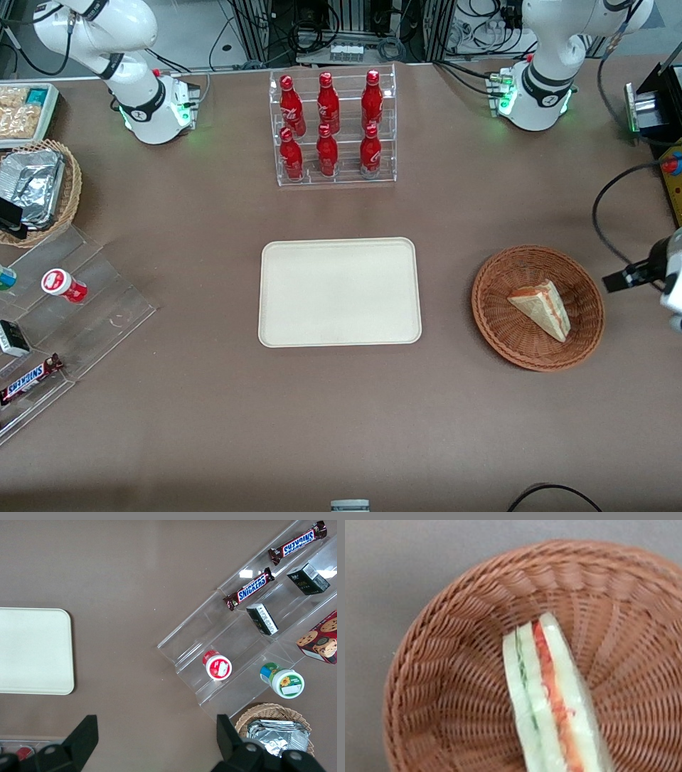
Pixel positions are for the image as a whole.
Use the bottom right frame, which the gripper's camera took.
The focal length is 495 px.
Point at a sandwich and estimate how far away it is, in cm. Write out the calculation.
Pixel: (555, 726)
Edge pixels: (518, 733), (593, 711)
Size in pixels = sqrt((593 - 518)^2 + (733 - 711)^2) = 78 px
True size ≈ 5.4 cm
Depth = focal length * true size / size in pixels = 495 * 5.4 / 78 = 34.3 cm
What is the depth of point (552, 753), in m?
0.334
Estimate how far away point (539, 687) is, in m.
0.358
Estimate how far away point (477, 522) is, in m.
0.397
